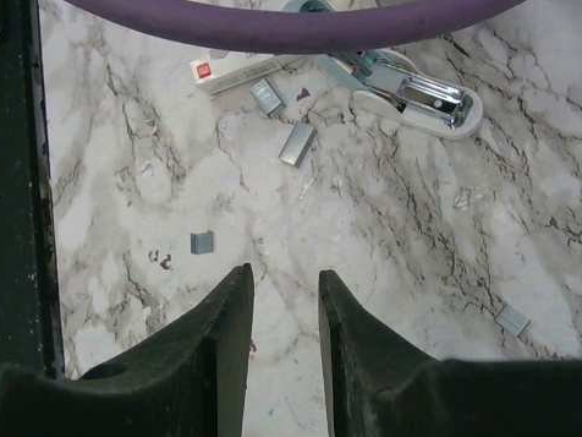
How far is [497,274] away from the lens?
9.00 inches

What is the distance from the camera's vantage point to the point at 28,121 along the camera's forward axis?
15.51 inches

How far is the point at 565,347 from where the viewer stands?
0.211 meters

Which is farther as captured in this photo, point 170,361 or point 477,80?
point 477,80

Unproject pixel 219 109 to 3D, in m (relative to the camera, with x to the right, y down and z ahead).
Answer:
(-0.047, -0.072, 0.317)

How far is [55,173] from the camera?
1.206ft

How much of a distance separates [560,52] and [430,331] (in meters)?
0.155

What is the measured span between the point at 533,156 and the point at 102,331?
0.280m

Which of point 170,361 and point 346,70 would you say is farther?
point 346,70

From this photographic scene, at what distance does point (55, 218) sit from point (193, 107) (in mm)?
136

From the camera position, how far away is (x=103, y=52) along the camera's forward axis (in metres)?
0.375

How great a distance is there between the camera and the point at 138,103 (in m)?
0.348

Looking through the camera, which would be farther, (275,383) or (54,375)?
(54,375)

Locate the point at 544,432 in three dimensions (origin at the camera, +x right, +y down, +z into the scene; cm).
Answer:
(1.7, 1.4, 3.1)

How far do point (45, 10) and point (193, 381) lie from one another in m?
0.443

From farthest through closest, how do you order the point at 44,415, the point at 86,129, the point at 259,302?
the point at 86,129
the point at 259,302
the point at 44,415

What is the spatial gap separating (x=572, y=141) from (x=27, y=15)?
1.460ft

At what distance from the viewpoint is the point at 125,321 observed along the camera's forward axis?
31.3 centimetres

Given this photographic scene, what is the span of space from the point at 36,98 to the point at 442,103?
333 millimetres

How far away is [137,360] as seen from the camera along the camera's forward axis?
8.1 centimetres

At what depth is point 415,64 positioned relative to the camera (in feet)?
0.881

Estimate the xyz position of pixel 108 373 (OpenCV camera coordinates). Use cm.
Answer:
(-2.8, 2.3, 7.3)

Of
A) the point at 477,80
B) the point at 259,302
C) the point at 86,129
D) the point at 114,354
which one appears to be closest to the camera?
the point at 477,80
